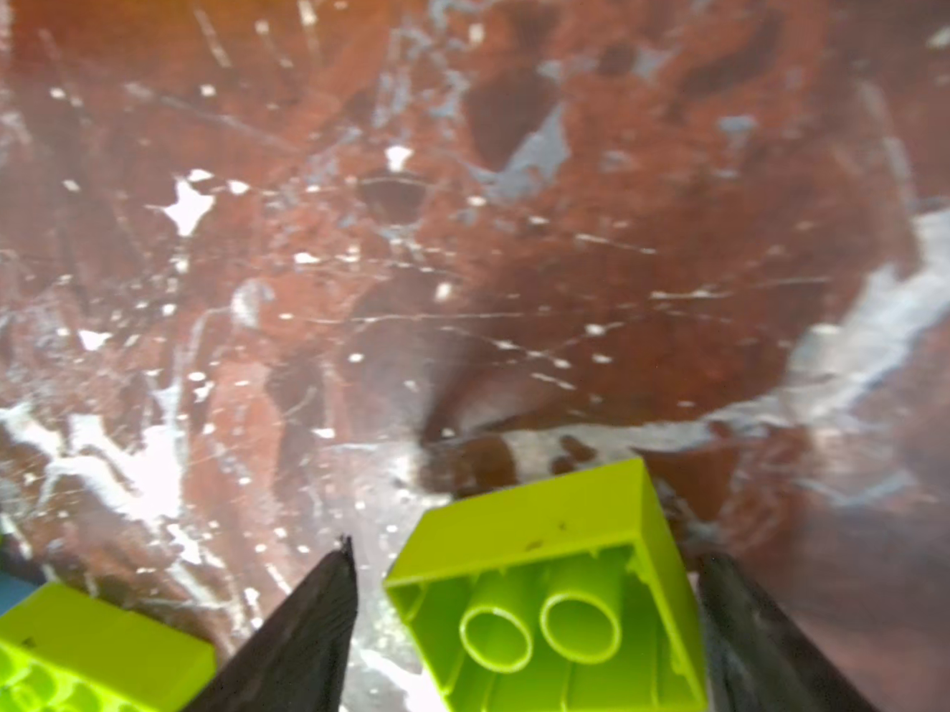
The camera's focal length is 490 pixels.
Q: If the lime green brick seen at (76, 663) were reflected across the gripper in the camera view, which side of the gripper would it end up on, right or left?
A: right
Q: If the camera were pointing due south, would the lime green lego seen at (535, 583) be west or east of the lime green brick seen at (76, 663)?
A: west
